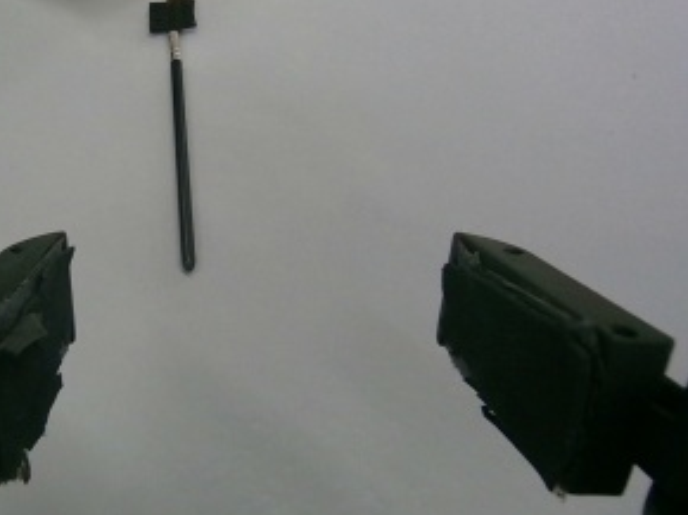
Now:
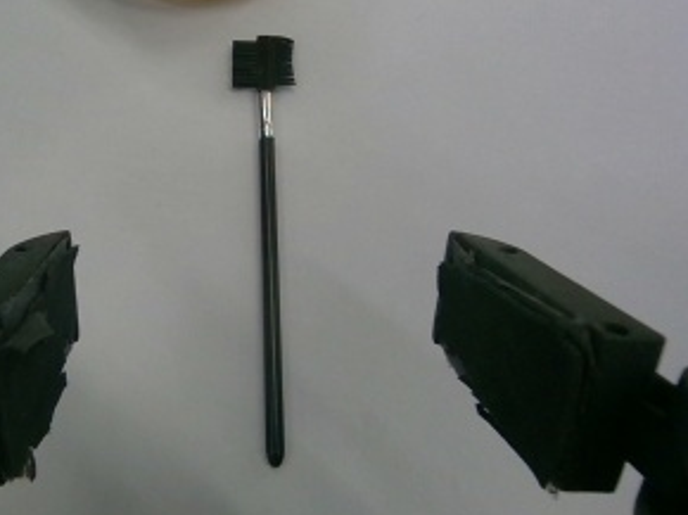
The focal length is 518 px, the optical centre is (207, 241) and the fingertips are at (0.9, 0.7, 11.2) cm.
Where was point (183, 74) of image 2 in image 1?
[111, 32]
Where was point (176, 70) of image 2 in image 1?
[106, 27]
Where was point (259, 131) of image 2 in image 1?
[170, 59]
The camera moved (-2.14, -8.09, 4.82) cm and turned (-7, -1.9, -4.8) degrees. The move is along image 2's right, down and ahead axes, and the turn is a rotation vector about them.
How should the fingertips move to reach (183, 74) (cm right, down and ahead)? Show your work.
Match in image 1: (111, 32)
Lens distortion: small
With the camera's turn undone = (111, 32) rotated by (7, 1.9, 4.8) degrees = (145, -52)
Parallax in y = -52 - 74 = -126 px
Pixels from centre = -52 - 241 = -293 px
Depth = (focal length × move down - pixels from centre × move ahead) / parallax = (518 × (-8.09) - (-293) × 4.82) / (-126) = (-4190.62 - (-1412.26)) / (-126) = -2778.36 / (-126) = 22.1 cm
Right of the camera = (x - centre x) × depth / focal length = (183 - 207) × 22.1 / 518 = -1.0 cm
Down from the camera = (y - centre y) × depth / focal length = (74 - 241) × 22.1 / 518 = -7.1 cm
Offset = (right, down, depth) - fingertips = (-1.0, -7.1, 22.1) - (0.9, 0.7, 11.2) = (-1.9, -7.8, 10.9) cm
Between the fingers? no
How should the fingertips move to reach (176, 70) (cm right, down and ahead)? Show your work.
Match in image 1: (106, 27)
Lens distortion: small
With the camera's turn undone = (106, 27) rotated by (7, 1.9, 4.8) degrees = (140, -58)
Parallax in y = -58 - 70 = -128 px
Pixels from centre = -58 - 241 = -299 px
Depth = (focal length × move down - pixels from centre × move ahead) / parallax = (518 × (-8.09) - (-299) × 4.82) / (-128) = (-4190.62 - (-1441.18)) / (-128) = -2749.44 / (-128) = 21.5 cm
Right of the camera = (x - centre x) × depth / focal length = (176 - 207) × 21.5 / 518 = -1.3 cm
Down from the camera = (y - centre y) × depth / focal length = (70 - 241) × 21.5 / 518 = -7.1 cm
Offset = (right, down, depth) - fingertips = (-1.3, -7.1, 21.5) - (0.9, 0.7, 11.2) = (-2.2, -7.8, 10.3) cm
Between the fingers? no
